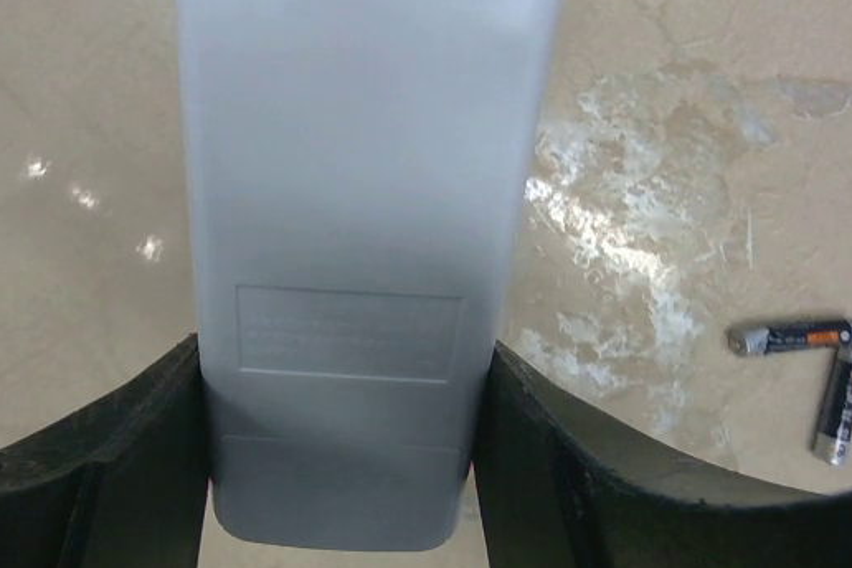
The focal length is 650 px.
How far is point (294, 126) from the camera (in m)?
0.093
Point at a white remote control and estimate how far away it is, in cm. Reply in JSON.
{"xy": [367, 4], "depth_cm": 8.5}
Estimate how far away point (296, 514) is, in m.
0.130
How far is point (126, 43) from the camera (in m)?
0.216
